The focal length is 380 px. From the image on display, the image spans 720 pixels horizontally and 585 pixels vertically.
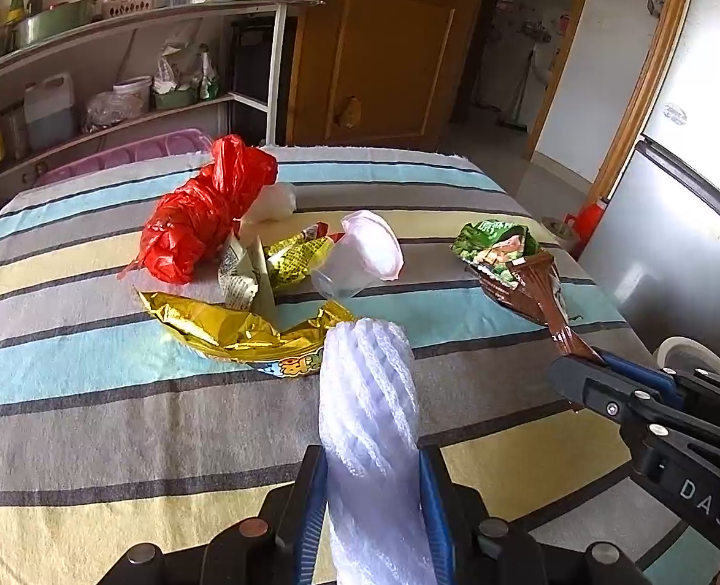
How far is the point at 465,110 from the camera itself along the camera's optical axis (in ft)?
9.174

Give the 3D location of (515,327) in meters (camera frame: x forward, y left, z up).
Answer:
(0.227, -0.100, -0.020)

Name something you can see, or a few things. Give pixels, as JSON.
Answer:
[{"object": "white foam net", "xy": [371, 463]}]

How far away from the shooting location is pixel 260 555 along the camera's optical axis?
0.064 metres

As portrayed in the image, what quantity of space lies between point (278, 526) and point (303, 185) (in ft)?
0.994

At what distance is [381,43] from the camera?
1.123 m

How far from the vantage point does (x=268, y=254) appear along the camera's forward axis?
0.221 metres

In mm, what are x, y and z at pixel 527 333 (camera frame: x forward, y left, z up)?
(225, -107, -24)

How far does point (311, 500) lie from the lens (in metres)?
0.085

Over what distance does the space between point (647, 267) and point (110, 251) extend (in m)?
0.899

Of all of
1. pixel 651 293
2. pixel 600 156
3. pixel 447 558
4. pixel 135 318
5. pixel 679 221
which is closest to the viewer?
pixel 447 558

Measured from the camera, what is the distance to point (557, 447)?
163 mm

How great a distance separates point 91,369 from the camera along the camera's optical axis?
0.160m

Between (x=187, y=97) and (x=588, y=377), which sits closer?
(x=588, y=377)

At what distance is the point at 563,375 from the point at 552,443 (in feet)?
0.151

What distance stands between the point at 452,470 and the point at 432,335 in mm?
81

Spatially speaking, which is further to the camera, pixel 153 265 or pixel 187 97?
pixel 187 97

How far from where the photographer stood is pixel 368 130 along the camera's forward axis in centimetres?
135.7
